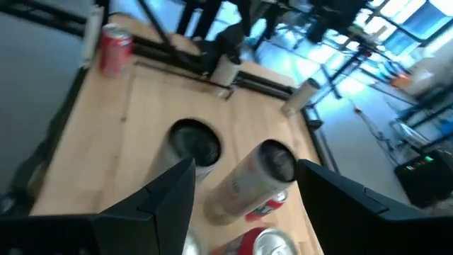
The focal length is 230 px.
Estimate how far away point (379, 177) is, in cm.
260.8
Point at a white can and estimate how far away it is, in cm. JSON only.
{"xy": [197, 144], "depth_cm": 21.2}
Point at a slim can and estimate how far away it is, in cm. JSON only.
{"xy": [260, 177], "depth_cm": 23.9}
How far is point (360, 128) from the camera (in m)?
3.10
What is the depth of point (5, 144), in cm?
114.1
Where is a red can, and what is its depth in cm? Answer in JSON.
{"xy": [115, 36], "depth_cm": 51.4}
